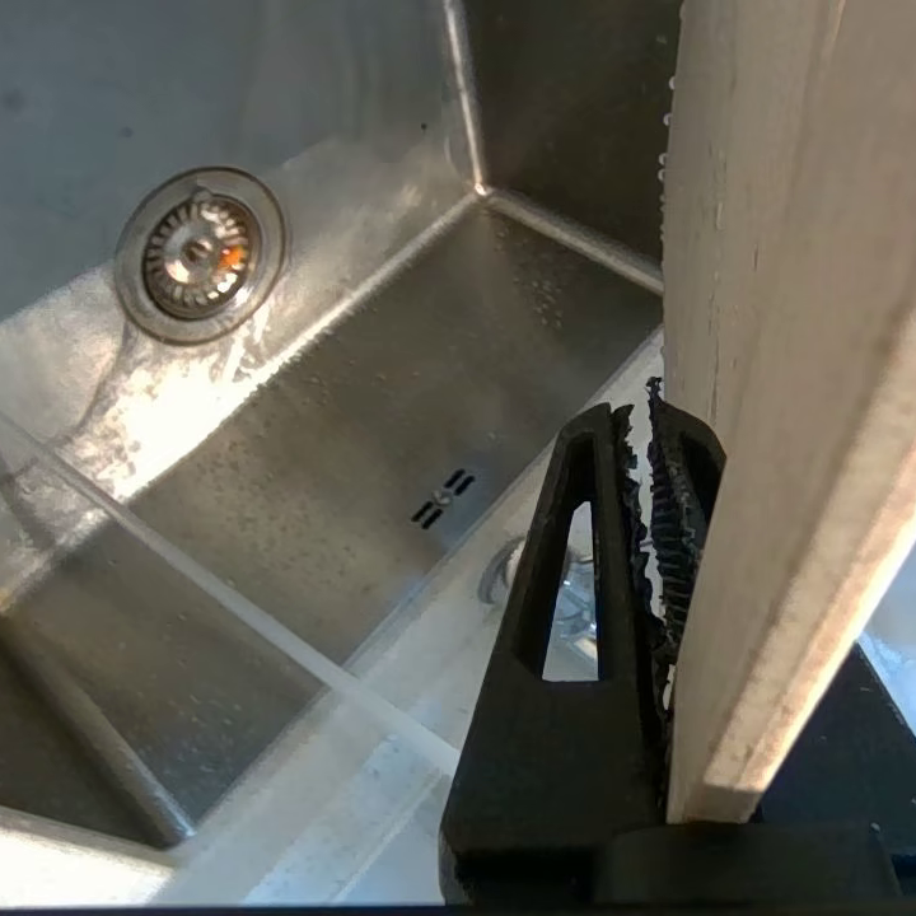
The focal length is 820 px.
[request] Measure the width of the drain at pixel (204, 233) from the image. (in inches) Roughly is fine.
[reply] I'd put it at 5 inches.
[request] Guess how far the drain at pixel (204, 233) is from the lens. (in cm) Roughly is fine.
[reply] Roughly 50 centimetres.
